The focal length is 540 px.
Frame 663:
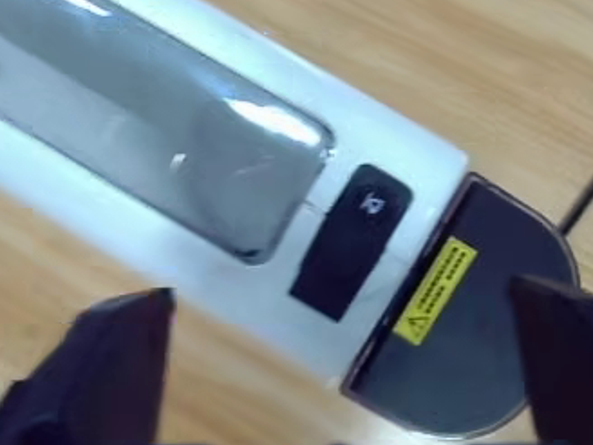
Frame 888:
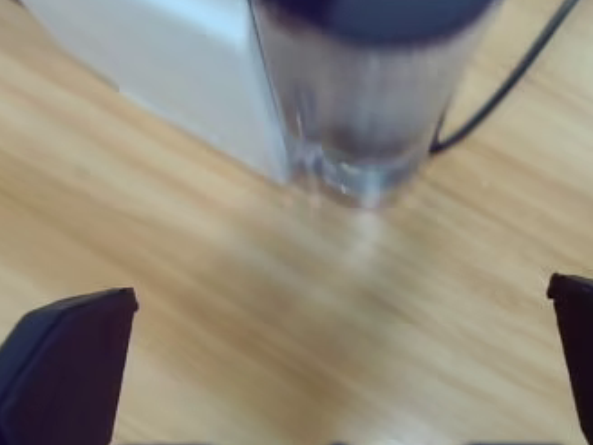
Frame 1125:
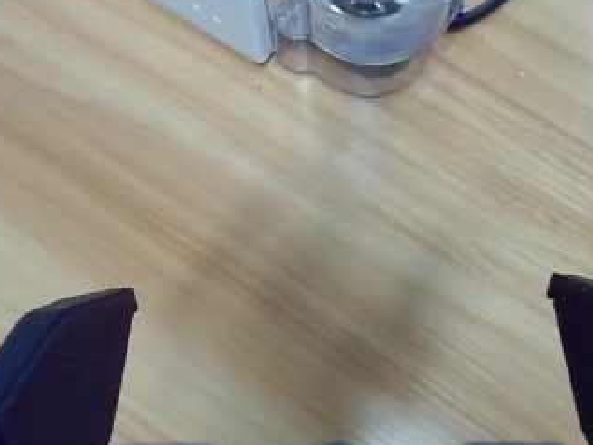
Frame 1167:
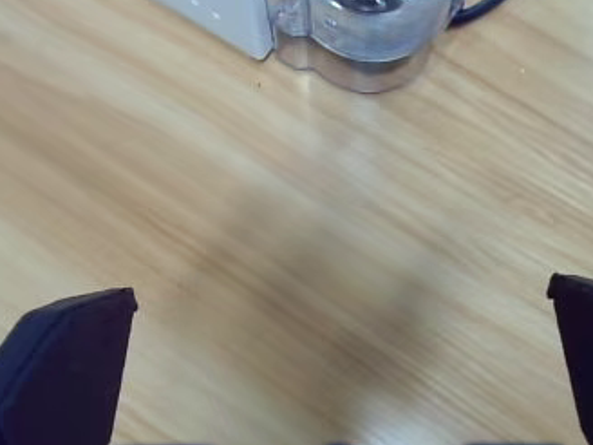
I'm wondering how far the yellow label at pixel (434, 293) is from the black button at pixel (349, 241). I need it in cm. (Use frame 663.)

around 6.6 centimeters

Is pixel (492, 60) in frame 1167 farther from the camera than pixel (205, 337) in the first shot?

no

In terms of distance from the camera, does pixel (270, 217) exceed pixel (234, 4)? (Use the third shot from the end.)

yes

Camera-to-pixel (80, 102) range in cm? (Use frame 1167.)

around 28.1 centimeters

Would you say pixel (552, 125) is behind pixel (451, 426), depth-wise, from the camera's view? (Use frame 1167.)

yes

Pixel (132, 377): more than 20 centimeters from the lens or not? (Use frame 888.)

yes

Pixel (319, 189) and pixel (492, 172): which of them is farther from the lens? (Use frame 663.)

pixel (492, 172)

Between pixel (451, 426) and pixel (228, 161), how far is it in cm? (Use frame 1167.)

around 16.1 centimeters

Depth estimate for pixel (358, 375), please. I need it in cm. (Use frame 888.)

around 30.8 centimeters

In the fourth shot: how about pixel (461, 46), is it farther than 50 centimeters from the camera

no

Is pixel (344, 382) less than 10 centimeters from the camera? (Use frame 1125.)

no

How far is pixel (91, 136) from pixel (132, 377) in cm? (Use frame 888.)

around 15.6 centimeters

